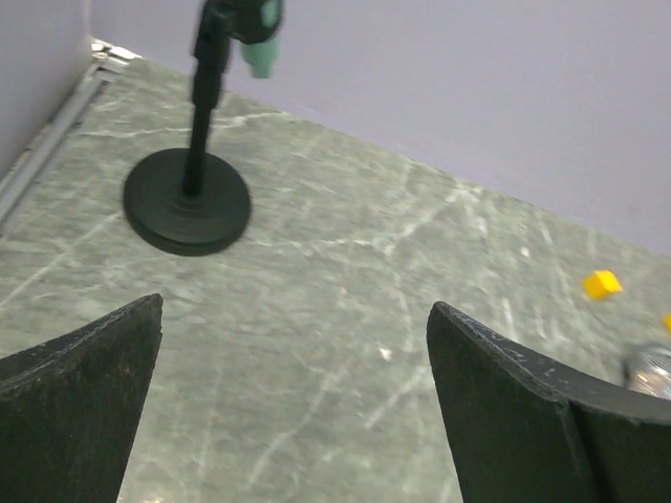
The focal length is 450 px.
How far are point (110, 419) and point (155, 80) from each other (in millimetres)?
465

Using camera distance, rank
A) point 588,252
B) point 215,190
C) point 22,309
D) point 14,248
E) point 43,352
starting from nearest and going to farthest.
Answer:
point 43,352, point 22,309, point 14,248, point 215,190, point 588,252

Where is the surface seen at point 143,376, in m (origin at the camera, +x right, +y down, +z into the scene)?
(-0.057, 0.037, 0.130)

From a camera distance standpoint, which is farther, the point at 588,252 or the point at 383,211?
the point at 588,252

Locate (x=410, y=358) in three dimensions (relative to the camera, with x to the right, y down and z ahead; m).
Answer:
(0.067, 0.097, 0.411)

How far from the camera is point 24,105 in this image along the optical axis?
391mm

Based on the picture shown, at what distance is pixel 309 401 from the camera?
1.163ft

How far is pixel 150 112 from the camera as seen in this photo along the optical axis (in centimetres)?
45.8

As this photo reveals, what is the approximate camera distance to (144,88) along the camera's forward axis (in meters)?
0.474

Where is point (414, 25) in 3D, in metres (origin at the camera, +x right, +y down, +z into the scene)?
(0.079, -0.226, 0.457)

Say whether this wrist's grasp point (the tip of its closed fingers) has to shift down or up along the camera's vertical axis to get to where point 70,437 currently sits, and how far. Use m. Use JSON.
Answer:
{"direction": "down", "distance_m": 0.020}

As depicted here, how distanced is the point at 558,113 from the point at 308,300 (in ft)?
1.166

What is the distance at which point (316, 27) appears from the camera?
467 mm

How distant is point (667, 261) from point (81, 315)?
740 millimetres

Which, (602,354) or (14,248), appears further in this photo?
(602,354)

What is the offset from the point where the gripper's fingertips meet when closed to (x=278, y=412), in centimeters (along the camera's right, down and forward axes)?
(-3.0, 10.4, 19.2)

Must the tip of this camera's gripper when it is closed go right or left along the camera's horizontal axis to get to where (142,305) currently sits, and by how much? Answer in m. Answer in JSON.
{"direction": "left", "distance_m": 0.043}

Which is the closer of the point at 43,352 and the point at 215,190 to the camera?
the point at 43,352

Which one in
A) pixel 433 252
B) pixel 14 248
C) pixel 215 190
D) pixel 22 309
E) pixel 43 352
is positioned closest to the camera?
pixel 43 352

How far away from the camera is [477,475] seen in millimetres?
105

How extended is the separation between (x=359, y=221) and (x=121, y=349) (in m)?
0.380

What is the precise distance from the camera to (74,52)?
0.453 m

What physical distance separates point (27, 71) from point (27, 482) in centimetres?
42.3

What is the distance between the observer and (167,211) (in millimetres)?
382

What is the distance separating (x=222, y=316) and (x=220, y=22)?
216 mm

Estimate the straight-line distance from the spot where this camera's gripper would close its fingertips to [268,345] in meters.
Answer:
0.230

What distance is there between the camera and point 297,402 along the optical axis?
350mm
